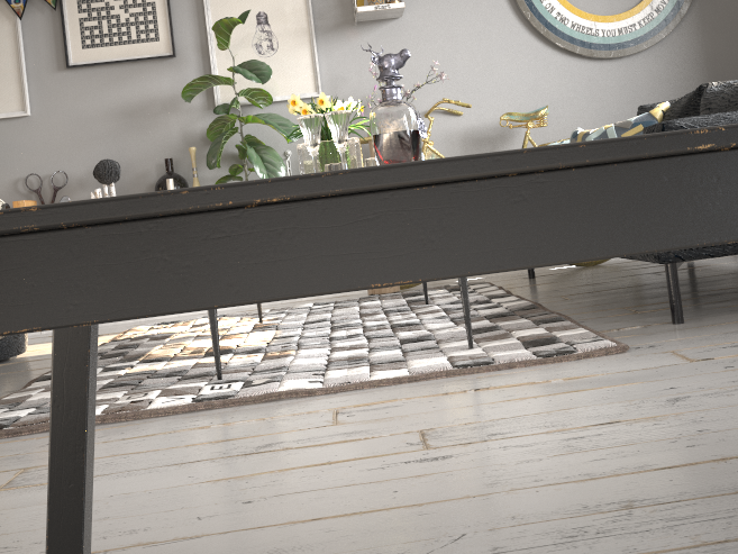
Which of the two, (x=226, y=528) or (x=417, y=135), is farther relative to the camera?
(x=417, y=135)

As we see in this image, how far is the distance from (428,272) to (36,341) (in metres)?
4.59

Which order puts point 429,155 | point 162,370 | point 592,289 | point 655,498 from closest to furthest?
point 655,498, point 162,370, point 592,289, point 429,155

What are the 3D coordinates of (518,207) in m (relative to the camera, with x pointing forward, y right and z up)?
(0.75, 0.11, 0.05)

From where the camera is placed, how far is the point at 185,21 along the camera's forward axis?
17.6 ft

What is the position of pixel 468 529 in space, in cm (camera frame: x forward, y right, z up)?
(133, 13, -33)

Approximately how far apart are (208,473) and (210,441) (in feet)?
0.90

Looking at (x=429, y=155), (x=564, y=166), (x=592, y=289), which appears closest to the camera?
(x=564, y=166)

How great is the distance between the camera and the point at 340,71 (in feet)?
17.7

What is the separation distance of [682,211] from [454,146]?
4.75m

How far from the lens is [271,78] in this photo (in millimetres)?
5378

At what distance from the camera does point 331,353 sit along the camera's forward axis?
120 inches

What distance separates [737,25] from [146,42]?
3310mm

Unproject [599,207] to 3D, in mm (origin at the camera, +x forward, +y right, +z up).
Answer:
(752, 176, 53)

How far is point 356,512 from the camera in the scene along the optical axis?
57.7 inches

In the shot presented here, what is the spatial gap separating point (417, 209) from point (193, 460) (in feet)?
4.30

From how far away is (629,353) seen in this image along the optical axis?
8.11ft

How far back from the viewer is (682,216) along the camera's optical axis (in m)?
0.75

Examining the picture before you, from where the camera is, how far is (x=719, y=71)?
215 inches

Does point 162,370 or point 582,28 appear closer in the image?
point 162,370

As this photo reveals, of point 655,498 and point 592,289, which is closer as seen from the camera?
point 655,498

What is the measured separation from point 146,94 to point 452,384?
11.7ft

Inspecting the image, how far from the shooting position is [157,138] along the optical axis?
17.7ft
